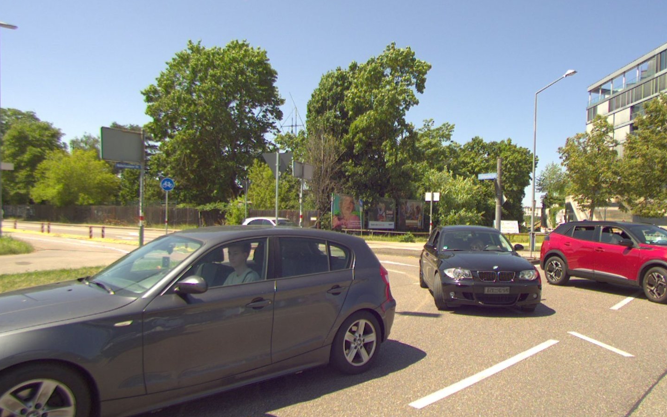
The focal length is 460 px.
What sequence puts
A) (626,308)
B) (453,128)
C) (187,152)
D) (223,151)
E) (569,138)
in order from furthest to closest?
1. (453,128)
2. (223,151)
3. (187,152)
4. (569,138)
5. (626,308)

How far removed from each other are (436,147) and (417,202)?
16238mm

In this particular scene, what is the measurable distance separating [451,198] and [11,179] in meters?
53.7

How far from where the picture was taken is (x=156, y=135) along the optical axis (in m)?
53.3

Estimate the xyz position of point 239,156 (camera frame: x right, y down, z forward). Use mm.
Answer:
(-10297, -5491, 51839)

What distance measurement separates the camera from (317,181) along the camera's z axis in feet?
122

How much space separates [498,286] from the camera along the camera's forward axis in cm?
711

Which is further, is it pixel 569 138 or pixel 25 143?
pixel 25 143

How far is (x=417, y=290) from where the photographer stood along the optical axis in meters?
9.91

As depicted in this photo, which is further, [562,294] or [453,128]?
[453,128]

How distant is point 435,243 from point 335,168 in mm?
28401

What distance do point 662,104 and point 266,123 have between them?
127 feet

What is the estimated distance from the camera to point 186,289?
4.81 meters

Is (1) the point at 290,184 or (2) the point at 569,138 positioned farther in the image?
(1) the point at 290,184

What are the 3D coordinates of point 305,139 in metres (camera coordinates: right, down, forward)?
(-2.41, -5.94, 41.79)

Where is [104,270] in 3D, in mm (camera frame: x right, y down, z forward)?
(-1976, 514, 4108)

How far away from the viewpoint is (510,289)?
7092 mm

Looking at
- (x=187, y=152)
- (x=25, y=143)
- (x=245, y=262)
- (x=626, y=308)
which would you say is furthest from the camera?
(x=25, y=143)

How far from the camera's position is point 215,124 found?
5269 cm

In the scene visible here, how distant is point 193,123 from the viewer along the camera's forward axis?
161ft

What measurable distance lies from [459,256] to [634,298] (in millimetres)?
4064

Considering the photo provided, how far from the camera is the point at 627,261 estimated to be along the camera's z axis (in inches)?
361

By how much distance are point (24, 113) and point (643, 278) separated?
266 ft
